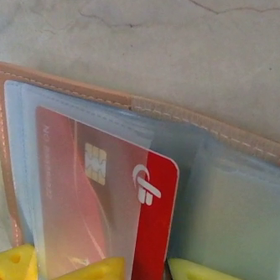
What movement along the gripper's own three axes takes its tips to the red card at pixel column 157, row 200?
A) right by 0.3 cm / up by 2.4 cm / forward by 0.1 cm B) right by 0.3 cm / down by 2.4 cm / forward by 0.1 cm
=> A)
